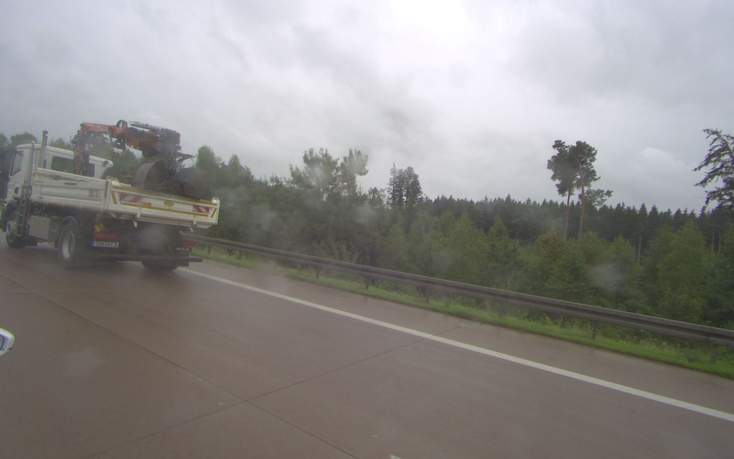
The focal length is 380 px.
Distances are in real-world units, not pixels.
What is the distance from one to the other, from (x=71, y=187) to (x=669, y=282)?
43.7 m

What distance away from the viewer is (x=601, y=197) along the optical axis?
5192 centimetres

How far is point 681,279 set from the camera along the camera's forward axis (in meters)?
34.9

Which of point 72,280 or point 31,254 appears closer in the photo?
point 72,280

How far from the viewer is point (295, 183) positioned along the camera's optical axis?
3294 centimetres

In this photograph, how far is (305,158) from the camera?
1390 inches

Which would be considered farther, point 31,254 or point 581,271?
point 581,271

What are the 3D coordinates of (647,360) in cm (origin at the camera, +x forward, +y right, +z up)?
(731, 539, -226)

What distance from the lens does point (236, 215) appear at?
8.78 metres

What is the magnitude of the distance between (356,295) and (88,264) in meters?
6.06

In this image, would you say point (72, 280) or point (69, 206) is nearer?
point (72, 280)

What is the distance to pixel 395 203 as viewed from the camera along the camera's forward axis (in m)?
50.5

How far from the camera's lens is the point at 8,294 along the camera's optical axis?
5.62 m

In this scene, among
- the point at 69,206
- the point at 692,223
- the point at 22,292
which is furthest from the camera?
the point at 692,223

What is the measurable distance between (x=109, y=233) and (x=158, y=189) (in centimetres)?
117

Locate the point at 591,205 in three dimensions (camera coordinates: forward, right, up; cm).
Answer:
(5234, 3095, 463)

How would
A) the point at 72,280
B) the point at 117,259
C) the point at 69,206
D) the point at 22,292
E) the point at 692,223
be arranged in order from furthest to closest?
the point at 692,223, the point at 69,206, the point at 117,259, the point at 72,280, the point at 22,292

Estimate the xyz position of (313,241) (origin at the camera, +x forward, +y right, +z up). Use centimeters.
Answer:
(3284, -483, -12)

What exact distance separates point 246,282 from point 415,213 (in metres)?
46.7

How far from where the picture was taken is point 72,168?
9.21 meters

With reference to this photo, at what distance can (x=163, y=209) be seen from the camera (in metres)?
7.25

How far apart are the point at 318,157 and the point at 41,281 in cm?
3029

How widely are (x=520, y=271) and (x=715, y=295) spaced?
66.3ft
